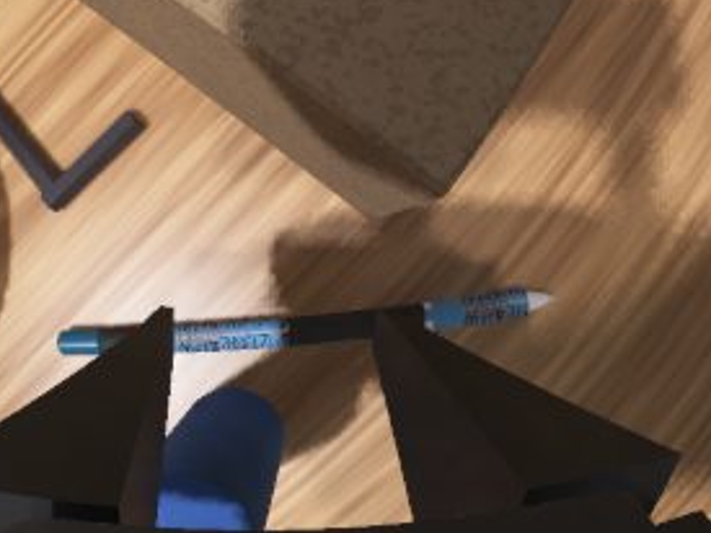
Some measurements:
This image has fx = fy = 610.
Give me the direct distance from the spot at pixel column 231, row 363 to the pen at column 316, row 324. Answer in mm.
My estimate is 26 millimeters.
depth of the pen at column 316, row 324
Answer in mm.
Its depth is about 147 millimeters.
How big is the depth gap between the hex key at column 11, row 130 and the cylinder at column 221, row 464, in mm?
38 millimeters, approximately.
What's the distance from my viewpoint to the spot at pixel column 329, row 521, in mm?
Its depth is about 158 millimeters.
Give the depth of the spot at pixel column 200, row 184 relative to the camera. Answer in mm.
151 millimeters from the camera.
What's the camera's distance to the spot at pixel column 319, row 454, in mm?
Around 156 millimeters.
